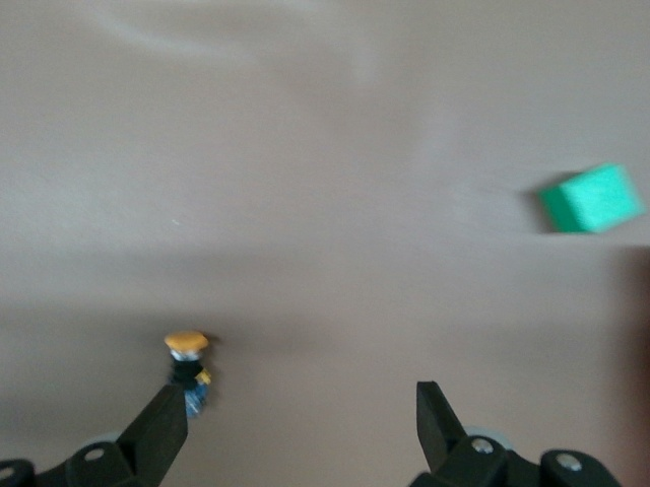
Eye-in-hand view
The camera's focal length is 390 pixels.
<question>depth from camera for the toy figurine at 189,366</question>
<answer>40.2cm</answer>
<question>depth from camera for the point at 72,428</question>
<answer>42.4cm</answer>
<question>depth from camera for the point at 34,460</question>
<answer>42.7cm</answer>
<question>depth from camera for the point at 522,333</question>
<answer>40.2cm</answer>
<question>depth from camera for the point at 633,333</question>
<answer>39.6cm</answer>
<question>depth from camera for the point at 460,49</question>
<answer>39.6cm</answer>
